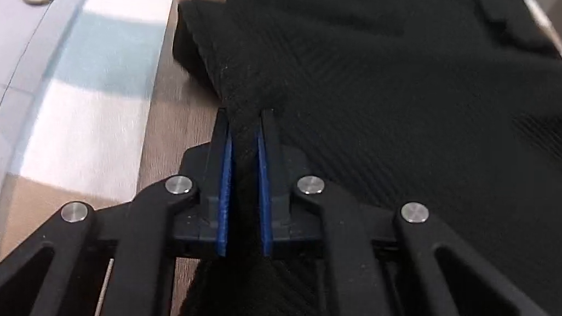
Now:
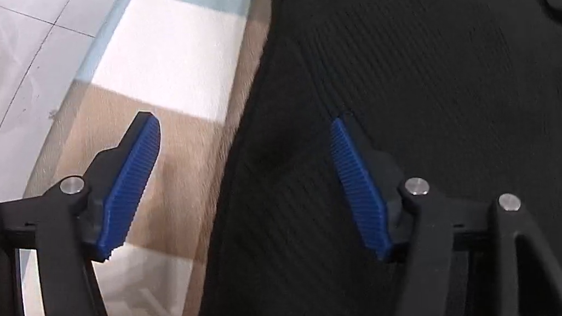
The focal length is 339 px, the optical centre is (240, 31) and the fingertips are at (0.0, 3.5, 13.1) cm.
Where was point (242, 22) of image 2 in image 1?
[147, 105]
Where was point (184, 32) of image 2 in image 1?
[95, 120]
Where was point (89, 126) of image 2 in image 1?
[21, 213]
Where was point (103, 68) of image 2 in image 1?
[28, 161]
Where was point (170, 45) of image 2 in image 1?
[82, 134]
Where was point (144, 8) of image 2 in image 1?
[58, 100]
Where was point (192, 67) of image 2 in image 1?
[103, 153]
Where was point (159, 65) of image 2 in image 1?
[74, 155]
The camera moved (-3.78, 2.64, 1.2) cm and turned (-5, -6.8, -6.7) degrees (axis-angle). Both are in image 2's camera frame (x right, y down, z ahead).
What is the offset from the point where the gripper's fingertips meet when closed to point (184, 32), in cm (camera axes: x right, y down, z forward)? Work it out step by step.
In image 1: (95, 120)
Lens distortion: too large to triangulate
Depth by eye: about 18.1 cm
Right of the camera = (x - centre x) * depth / focal length = (184 - 240) * 18.1 / 339 = -3.0 cm
Down from the camera = (y - centre y) * depth / focal length = (32 - 31) * 18.1 / 339 = 0.1 cm
Offset = (right, down, depth) - fingertips = (-3.0, 0.1, 18.1) - (0.0, 3.5, 13.1) = (-3.0, -3.4, 5.0) cm
Would the fingertips close on that exact spot? no
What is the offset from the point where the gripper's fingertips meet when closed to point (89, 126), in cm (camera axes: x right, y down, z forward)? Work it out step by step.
In image 1: (21, 213)
Lens distortion: too large to triangulate
Depth by eye: about 13.8 cm
Right of the camera: about -6.8 cm
Down from the camera: about 4.3 cm
Offset = (right, down, depth) - fingertips = (-6.8, 4.3, 13.8) - (0.0, 3.5, 13.1) = (-6.8, 0.8, 0.7) cm
Would the fingertips close on that exact spot? no
